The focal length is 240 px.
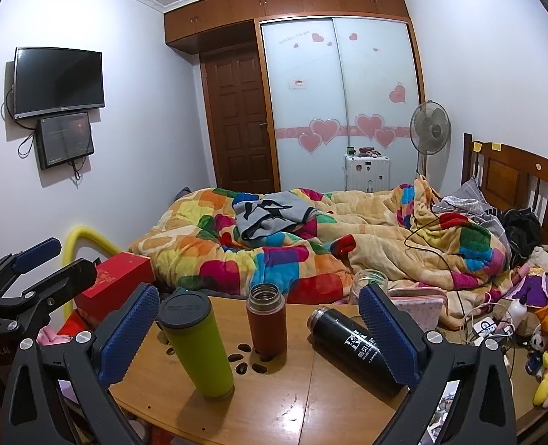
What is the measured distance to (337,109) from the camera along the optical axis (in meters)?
2.029

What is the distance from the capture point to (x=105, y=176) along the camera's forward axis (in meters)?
1.371

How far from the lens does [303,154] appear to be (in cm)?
227.7

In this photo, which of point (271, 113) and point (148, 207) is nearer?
point (148, 207)

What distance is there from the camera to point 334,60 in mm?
1824

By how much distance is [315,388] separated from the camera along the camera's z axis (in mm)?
302

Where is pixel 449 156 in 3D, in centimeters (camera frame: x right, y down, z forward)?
(148.4, -53.8, 154.6)

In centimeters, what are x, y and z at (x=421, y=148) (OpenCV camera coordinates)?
(116.3, -56.6, 154.0)

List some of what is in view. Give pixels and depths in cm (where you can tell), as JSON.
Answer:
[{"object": "black bottle", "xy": [355, 346], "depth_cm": 31.5}, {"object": "brown flask", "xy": [266, 319], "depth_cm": 33.6}, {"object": "clear jar", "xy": [370, 280]}]

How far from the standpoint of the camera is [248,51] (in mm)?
2387

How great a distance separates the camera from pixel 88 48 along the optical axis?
3.114 feet

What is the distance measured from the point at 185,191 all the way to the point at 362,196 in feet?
5.200

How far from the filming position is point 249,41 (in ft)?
7.475

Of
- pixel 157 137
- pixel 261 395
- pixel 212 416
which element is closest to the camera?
pixel 212 416

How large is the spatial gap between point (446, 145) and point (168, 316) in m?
2.215

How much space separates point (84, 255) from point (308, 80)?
7.701 ft

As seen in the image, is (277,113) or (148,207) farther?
(277,113)

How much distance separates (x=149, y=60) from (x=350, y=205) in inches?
87.54
